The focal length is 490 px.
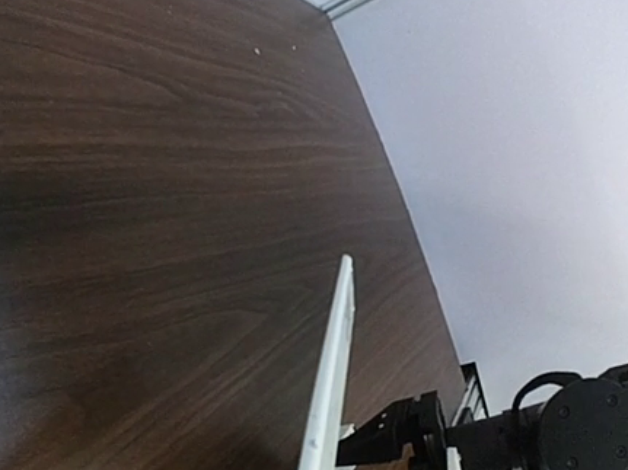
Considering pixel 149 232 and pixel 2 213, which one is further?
pixel 149 232

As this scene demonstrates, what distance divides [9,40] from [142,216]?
0.469ft

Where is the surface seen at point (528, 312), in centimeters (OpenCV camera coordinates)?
(36.8, 12.7, 78.0)

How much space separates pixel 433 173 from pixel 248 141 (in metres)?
0.469

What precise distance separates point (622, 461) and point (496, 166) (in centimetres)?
64.9

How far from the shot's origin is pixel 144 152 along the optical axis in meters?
0.321

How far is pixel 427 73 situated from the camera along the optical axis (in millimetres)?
817

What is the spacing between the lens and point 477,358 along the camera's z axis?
824 mm

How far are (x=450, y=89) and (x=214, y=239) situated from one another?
60.0 centimetres

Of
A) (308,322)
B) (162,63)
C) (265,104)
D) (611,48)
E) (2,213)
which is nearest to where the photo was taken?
(2,213)

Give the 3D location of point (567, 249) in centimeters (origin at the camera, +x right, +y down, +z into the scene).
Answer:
(42.1, 1.8, 74.3)

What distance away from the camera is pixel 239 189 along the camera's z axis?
40.4 cm

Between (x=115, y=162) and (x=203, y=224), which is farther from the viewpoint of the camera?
(x=203, y=224)

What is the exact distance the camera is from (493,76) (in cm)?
77.0

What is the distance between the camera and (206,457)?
10.75 inches

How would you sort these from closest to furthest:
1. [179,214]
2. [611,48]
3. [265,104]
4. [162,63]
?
1. [179,214]
2. [162,63]
3. [265,104]
4. [611,48]

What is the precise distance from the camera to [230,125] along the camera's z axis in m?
0.425

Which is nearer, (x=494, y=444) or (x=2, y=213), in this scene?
(x=2, y=213)

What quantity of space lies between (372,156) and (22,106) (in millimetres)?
558

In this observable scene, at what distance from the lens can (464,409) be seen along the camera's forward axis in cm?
72.6

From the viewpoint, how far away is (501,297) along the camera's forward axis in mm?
796

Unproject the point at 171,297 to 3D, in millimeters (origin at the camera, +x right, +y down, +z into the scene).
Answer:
(-90, 39, 297)

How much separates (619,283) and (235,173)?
660 millimetres
